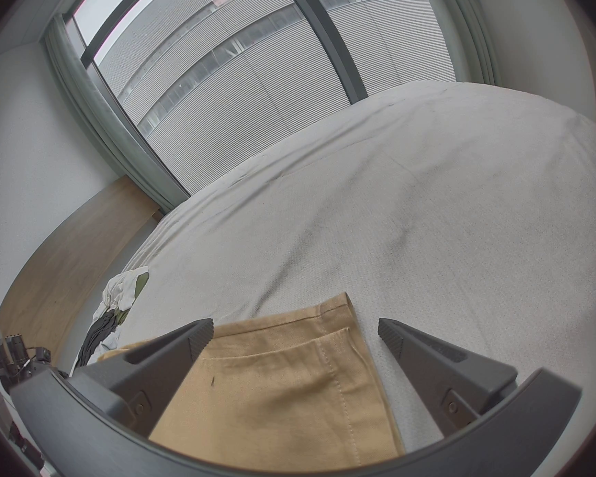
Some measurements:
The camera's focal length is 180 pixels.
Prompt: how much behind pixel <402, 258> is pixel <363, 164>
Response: 5.1 inches

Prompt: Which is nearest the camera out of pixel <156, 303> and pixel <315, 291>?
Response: pixel <315, 291>

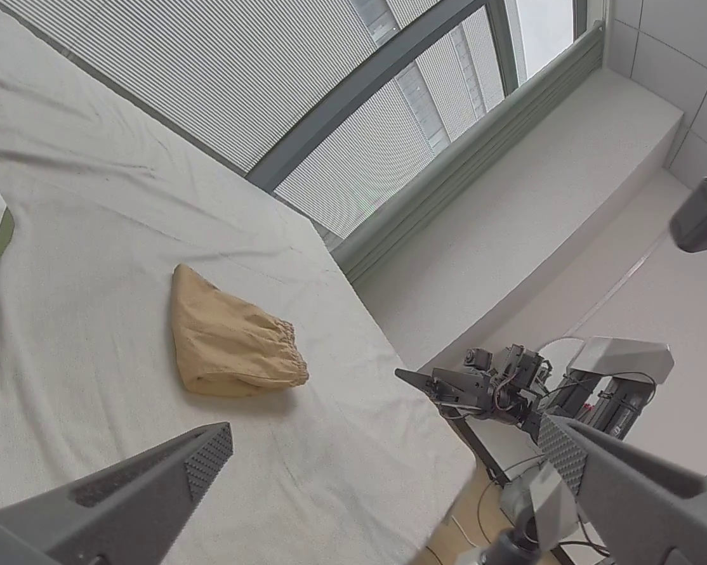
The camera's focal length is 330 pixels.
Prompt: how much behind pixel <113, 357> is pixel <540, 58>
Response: 56.7 inches

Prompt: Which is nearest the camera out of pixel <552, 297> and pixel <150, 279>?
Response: pixel <150, 279>

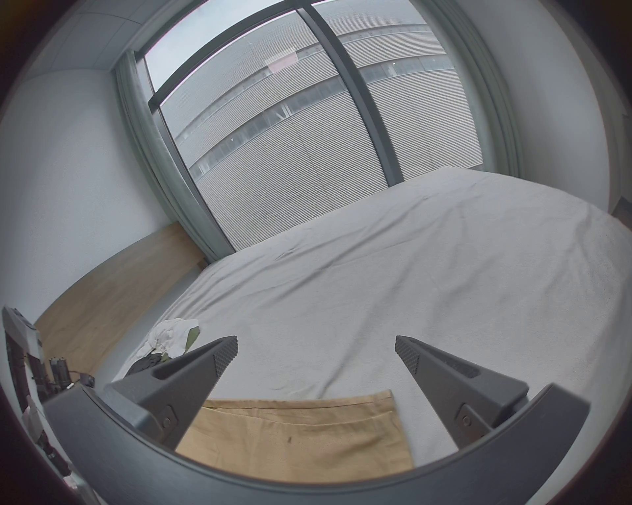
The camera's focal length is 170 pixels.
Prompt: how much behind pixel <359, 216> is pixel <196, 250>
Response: 20.6 inches

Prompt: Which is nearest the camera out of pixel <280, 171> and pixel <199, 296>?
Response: pixel <199, 296>

